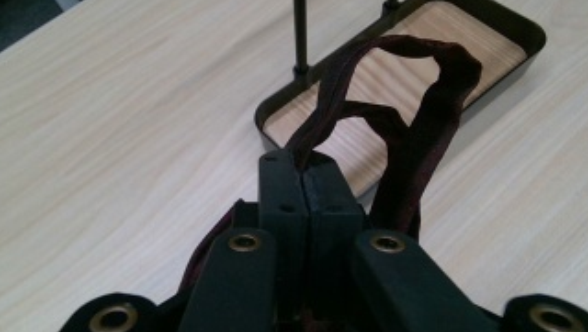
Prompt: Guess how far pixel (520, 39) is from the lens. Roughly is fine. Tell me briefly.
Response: From where the picture was taken, pixel (520, 39) is about 12 inches away.

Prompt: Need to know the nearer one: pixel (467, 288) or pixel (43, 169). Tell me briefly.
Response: Comparing pixel (467, 288) with pixel (43, 169), the nearer to the camera is pixel (467, 288).

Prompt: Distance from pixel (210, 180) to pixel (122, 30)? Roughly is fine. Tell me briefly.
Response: The distance of pixel (122, 30) from pixel (210, 180) is about 8 inches.

